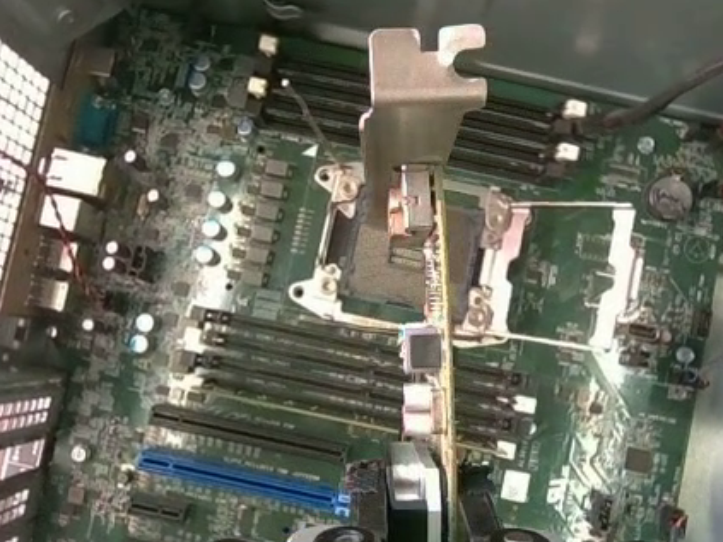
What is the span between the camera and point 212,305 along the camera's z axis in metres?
0.311

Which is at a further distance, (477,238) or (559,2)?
(477,238)

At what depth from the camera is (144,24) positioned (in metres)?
0.328

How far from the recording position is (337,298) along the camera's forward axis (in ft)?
1.015

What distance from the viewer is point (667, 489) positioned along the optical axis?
11.69 inches

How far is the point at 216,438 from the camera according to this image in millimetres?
302

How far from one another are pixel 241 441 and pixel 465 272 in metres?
0.127

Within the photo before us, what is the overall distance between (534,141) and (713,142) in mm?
87

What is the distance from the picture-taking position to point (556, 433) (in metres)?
0.301

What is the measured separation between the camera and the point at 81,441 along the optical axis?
0.306 m

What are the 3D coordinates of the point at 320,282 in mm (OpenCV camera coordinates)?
(-18, 6, 305)

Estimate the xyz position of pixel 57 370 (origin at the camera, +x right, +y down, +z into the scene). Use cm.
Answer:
(-13.8, 4.5, 30.8)

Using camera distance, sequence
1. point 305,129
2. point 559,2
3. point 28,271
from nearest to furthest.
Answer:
point 559,2
point 28,271
point 305,129

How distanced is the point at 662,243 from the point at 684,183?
0.031m

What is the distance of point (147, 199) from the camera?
308 mm

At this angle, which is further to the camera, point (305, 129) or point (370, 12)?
point (305, 129)

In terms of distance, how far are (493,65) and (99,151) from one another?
0.187m
